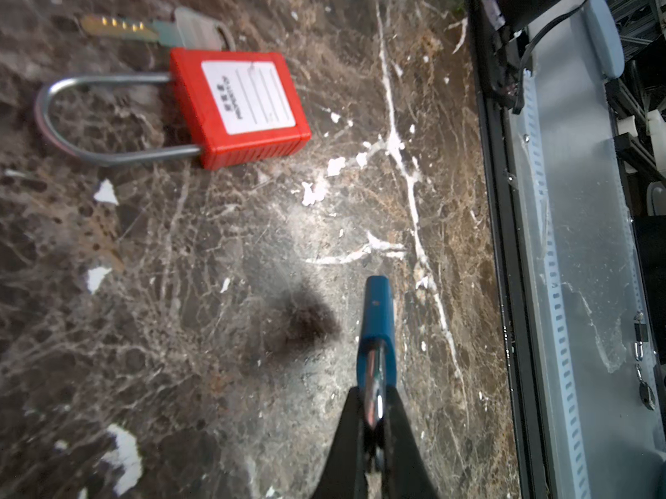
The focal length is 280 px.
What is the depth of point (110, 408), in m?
0.094
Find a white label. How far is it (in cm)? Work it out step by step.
Location: (247, 90)
Edges: (217, 105), (281, 82)
Span in the image = sqrt((281 - 217)^2 + (105 - 82)^2) = 68 px
Real span ≈ 3.0 cm
Distance = focal length * real span / span in the image = 280 * 3.0 / 68 = 12.4 cm
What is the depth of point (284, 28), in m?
0.154
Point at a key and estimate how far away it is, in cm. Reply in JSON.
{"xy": [195, 30], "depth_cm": 12.5}
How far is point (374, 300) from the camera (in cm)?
10.8
